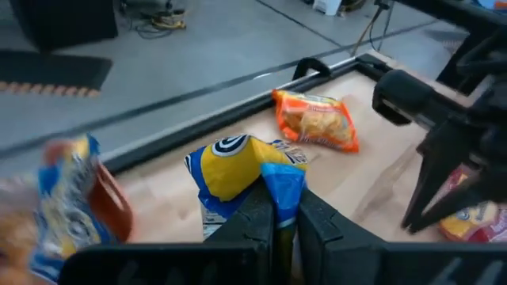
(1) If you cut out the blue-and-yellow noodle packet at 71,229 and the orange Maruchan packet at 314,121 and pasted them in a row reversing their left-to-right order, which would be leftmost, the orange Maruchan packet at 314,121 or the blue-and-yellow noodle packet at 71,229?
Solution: The orange Maruchan packet
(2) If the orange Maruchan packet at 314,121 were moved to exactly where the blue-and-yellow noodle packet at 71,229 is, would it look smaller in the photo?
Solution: No
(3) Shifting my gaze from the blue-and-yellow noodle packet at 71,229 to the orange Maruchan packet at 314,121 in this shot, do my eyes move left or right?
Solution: Right
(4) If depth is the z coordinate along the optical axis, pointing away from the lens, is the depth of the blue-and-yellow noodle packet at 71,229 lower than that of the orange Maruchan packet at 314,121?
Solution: Yes
